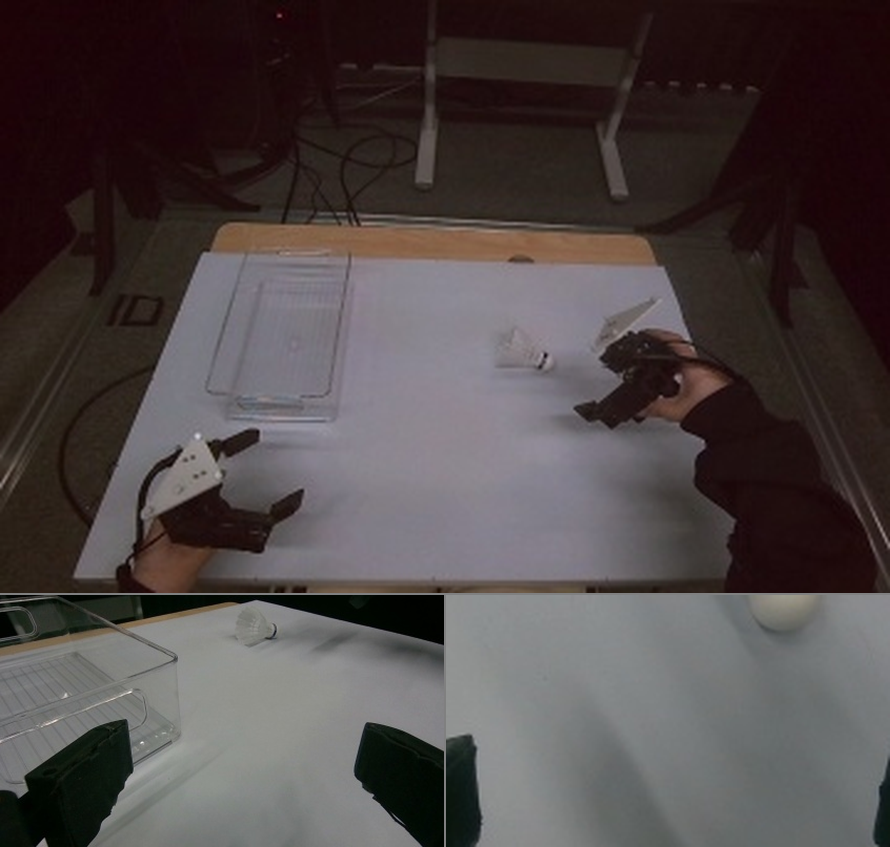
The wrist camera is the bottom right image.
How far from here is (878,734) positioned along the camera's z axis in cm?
18.7

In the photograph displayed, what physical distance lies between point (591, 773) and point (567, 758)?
0.011 meters

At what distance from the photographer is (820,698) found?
7.38 inches

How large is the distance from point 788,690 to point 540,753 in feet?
0.317

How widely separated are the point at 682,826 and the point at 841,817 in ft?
0.192

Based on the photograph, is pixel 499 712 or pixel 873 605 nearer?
pixel 499 712

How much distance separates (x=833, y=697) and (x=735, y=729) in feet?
0.133

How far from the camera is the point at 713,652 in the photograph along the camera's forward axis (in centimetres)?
18.6

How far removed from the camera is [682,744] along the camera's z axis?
0.586 feet

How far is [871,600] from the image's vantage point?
19.7 centimetres

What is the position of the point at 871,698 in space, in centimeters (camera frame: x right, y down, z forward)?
(7.8, -0.8, 19.0)

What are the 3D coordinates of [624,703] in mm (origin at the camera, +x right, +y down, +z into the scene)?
(-17, -7, 179)

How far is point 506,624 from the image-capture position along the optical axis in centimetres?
17.9

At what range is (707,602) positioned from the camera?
189 millimetres

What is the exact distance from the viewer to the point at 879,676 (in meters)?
0.192

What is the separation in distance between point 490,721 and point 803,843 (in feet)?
0.406

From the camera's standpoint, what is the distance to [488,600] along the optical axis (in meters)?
0.180

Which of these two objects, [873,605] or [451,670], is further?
[873,605]

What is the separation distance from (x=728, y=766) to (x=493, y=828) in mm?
89

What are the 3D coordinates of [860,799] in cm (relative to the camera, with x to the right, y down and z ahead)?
(7.1, 2.9, 18.2)
